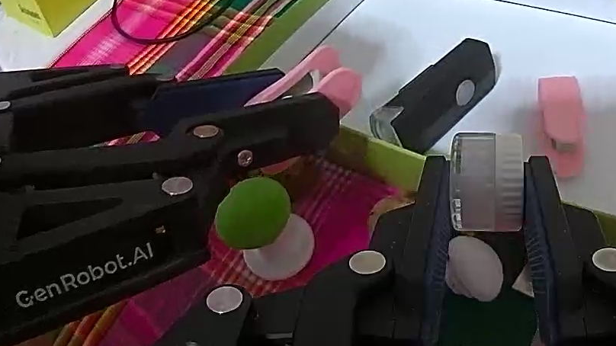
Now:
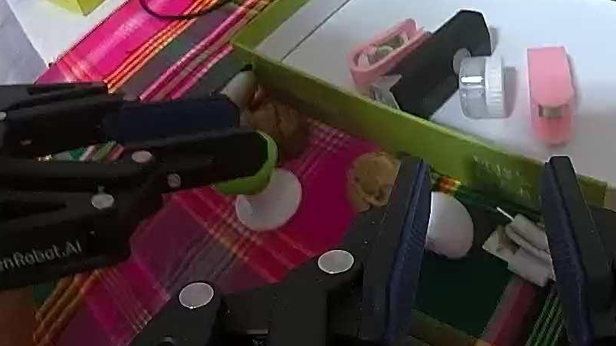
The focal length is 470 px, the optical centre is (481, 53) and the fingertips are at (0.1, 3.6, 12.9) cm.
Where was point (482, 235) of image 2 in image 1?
[511, 276]
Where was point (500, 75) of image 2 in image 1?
[510, 108]
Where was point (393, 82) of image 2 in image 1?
[395, 115]
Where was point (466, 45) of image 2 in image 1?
[471, 76]
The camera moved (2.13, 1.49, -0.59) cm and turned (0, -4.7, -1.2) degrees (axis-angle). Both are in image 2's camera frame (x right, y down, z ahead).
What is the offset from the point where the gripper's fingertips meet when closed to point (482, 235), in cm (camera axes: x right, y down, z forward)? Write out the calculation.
Match in image 1: (511, 276)
Lens distortion: noticeable, but triangulation still works here
Without the rotation = (511, 276) rotated by (0, 4.7, 1.2) degrees = (545, 279)
Parallax in x = 545 - 482 = 63 px
Pixels from centre = 545 - 481 = 64 px
Depth = (focal length × move right - pixels from centre × move ahead) / parallax = (470 × 2.13 - 64 × (-0.59)) / 63 = (1001.1 - (-37.76)) / 63 = 1038.86 / 63 = 16.5 cm
Right of the camera ≈ 0.0 cm
Down from the camera ≈ 6.8 cm
Offset = (right, down, depth) - fingertips = (0.0, 6.8, 16.5) - (0.1, 3.6, 12.9) = (-0.1, 3.2, 3.6) cm
Between the fingers? no
